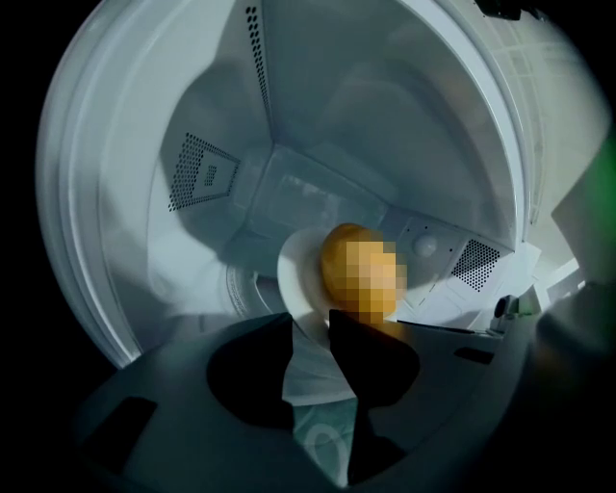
> Which has the larger depth value, the point at (284, 148) or the point at (239, 151)?
The point at (284, 148).
> Is the point at (297, 212) nearer to the camera than the point at (220, 153), or the other way round?
The point at (220, 153).
> Checking: how far is the point at (331, 274) from my camera right now?
10.8 cm.
> Determine whether the point at (408, 271) is positioned farther from the camera than the point at (358, 220).
No.
